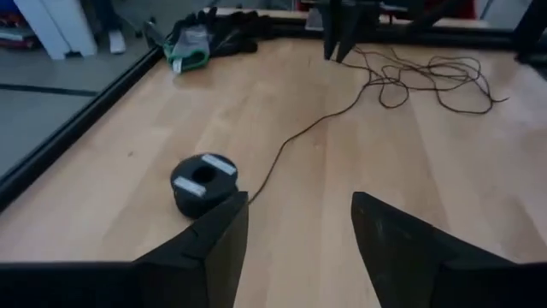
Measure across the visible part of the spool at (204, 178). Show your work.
True size ≈ 6.8 cm
Edges: (175, 199), (231, 161)
Size in pixels = sqrt((231 - 175)^2 + (199 - 161)^2) = 68 px
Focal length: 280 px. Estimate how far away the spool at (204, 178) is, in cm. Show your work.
Depth = focal length * true size / size in pixels = 280 * 6.8 / 68 = 28.0 cm
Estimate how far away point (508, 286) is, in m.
0.04
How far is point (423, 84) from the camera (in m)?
0.47
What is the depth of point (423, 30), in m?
0.59
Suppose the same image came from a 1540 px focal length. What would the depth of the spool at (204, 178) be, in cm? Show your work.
Depth = focal length * true size / size in pixels = 1540 * 6.8 / 68 = 154.0 cm
